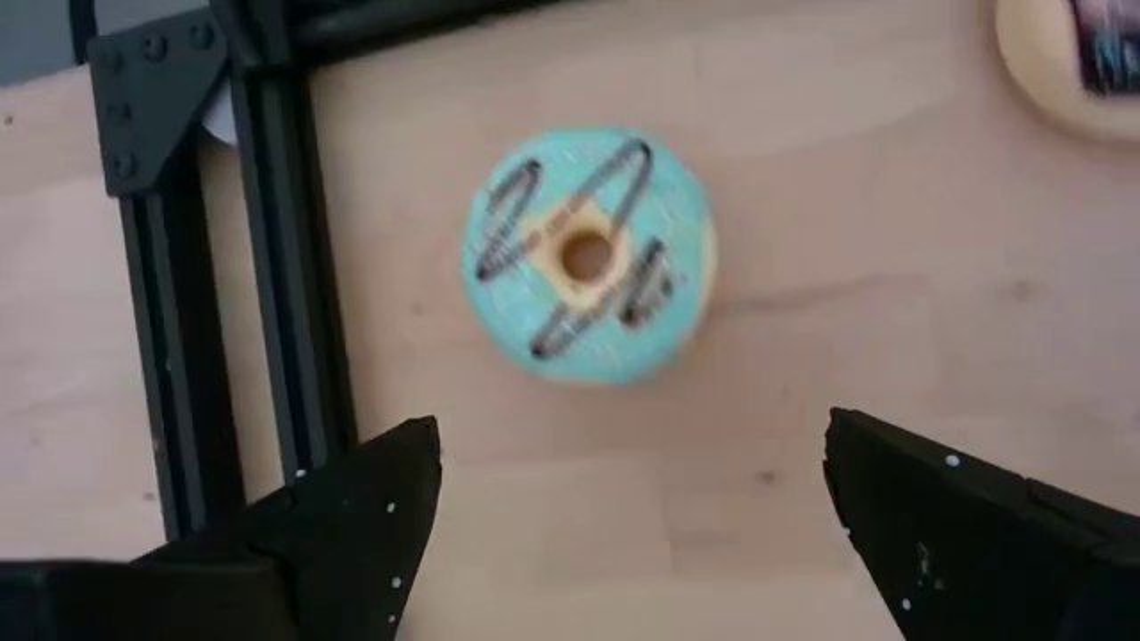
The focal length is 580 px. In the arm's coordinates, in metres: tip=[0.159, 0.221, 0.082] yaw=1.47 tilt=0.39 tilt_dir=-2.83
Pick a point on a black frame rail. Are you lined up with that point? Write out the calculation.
Black frame rail: at (268, 267)
Spot straight below the gripper: (648, 382)
Error right in the image ≈ -0.138 m
Error up in the image ≈ 0.041 m
Image right, in the arm's axes = (cos(yaw), sin(yaw)) = (cos(1.47), sin(1.47)) = (0.101, 0.995)
Image up, in the arm's axes = (-sin(yaw), cos(yaw)) = (-0.995, 0.101)
Move = error right × image right + error up × image up = -0.138 × (0.101, 0.995) + 0.041 × (-0.995, 0.101) = (-0.055, -0.133) m
New position = tip + move = (0.159, 0.221) + (-0.055, -0.133) = (0.104, 0.088) m
Length of the move = √((-0.055)² + (-0.133)²) = 0.144 m
Lined up (within 0.02 m)? 0.144 ≥ 0.02, so no
